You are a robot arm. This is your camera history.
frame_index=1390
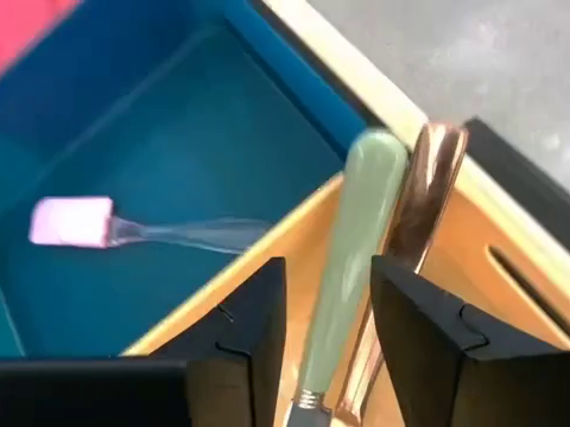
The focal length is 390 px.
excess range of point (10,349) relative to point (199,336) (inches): 7.3
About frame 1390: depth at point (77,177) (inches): 10.8
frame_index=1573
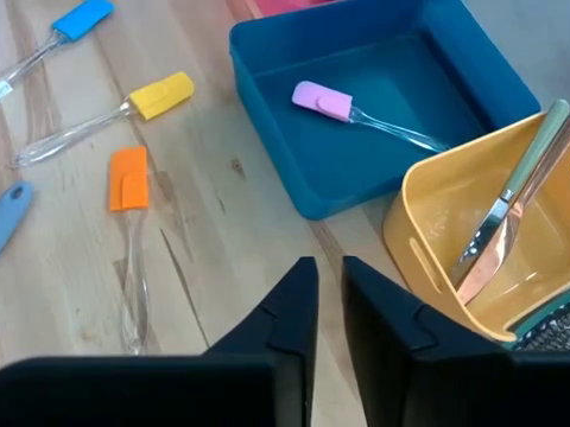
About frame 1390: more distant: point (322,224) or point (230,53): point (230,53)
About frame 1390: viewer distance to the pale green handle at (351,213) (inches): 4.9
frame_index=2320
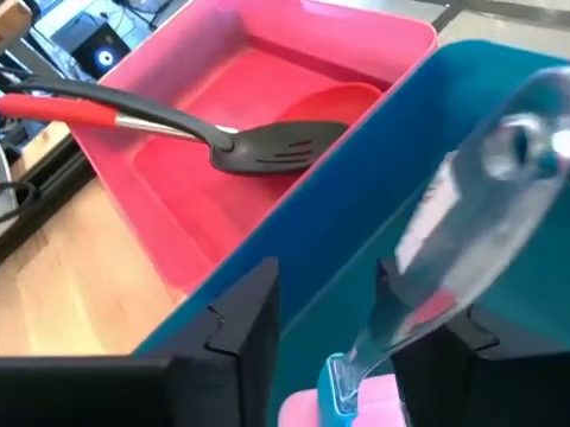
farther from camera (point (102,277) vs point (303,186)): point (102,277)
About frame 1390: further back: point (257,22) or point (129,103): point (129,103)
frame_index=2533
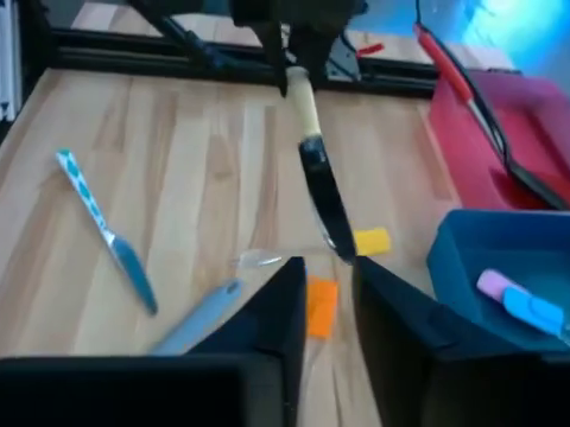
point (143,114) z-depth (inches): 20.0
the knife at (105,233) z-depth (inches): 15.4
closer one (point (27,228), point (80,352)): point (80,352)
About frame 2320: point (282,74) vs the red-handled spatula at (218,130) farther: point (282,74)
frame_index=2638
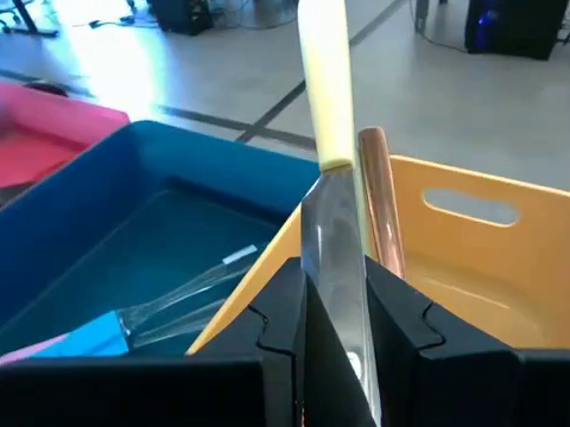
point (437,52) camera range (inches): 91.8
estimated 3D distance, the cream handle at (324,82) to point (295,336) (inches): 3.5
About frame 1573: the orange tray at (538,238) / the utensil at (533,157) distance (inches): 3.7
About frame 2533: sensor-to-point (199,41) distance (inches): 20.6
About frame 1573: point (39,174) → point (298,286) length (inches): 13.0
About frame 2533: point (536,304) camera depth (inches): 14.8
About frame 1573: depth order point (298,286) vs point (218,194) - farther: point (218,194)
